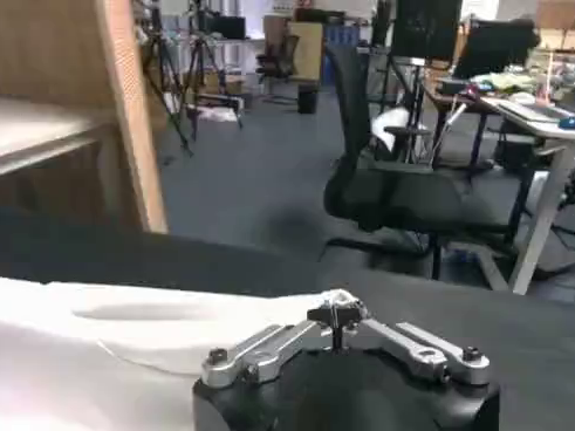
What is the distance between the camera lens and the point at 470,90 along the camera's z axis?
192.9cm

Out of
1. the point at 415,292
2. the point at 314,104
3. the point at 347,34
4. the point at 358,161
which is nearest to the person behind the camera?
the point at 415,292

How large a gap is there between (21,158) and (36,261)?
0.55 meters

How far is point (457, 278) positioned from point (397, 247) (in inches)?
13.95

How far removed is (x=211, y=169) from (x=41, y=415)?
3015mm

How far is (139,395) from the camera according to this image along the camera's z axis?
0.883 feet

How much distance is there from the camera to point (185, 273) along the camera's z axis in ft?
1.38

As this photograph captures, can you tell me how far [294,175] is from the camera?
3170 mm

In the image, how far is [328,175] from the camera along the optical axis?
3213 millimetres

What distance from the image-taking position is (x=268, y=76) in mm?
7011

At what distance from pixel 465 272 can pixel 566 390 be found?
1.81m

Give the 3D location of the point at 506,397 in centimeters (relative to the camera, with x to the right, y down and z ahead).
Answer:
(16.9, 14.0, 27.8)

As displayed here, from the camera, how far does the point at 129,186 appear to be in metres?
1.25

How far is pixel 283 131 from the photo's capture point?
4.42 m

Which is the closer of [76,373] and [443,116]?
[76,373]

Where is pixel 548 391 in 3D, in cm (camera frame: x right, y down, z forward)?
(20.6, 13.9, 28.3)

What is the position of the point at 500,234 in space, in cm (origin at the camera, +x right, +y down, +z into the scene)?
(132.4, 12.0, 227.2)

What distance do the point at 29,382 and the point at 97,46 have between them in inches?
50.56

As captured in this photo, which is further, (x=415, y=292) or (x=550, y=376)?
(x=415, y=292)

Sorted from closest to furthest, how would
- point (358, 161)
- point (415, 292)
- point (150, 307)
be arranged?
1. point (150, 307)
2. point (415, 292)
3. point (358, 161)

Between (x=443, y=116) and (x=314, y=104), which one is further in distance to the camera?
(x=314, y=104)

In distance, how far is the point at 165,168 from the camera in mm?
3172

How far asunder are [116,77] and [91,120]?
0.692ft
